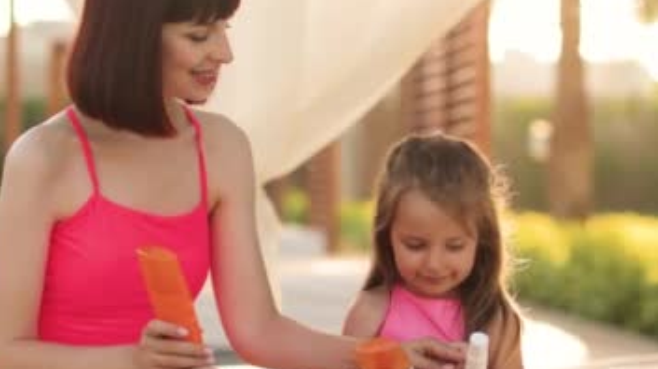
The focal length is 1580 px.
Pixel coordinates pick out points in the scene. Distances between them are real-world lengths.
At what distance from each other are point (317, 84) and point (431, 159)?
4.83ft

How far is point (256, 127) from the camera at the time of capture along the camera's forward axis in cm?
414

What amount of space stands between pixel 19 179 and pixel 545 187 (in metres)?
18.8

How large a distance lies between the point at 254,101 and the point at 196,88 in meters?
1.58

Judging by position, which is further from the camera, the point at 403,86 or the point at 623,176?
the point at 623,176

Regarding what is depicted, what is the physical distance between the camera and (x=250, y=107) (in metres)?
4.12

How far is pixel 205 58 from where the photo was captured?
8.24ft

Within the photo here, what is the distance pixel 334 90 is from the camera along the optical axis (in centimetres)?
419

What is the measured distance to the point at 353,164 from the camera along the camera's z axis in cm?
2089

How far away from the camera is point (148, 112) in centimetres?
248

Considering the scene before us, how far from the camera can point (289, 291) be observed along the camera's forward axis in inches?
363

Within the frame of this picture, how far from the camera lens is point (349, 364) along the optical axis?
2.63m

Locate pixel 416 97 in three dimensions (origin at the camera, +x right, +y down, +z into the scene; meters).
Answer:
(0.55, -0.55, 10.08)

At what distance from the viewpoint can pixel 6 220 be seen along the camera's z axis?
7.95 feet

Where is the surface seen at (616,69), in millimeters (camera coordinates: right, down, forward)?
(4523, -1805, 25181)

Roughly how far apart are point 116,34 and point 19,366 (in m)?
0.53

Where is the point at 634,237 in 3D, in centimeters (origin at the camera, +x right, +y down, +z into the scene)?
(170, 30, 886)

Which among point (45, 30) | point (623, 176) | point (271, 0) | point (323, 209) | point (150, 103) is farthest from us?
point (623, 176)

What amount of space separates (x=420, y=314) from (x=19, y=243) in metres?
0.77

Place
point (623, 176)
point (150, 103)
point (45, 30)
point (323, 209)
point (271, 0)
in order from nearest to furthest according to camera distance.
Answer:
point (150, 103) < point (271, 0) < point (45, 30) < point (323, 209) < point (623, 176)

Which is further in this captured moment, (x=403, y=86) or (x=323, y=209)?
(x=323, y=209)

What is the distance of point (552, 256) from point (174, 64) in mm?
7859

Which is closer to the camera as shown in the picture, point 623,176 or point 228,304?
point 228,304
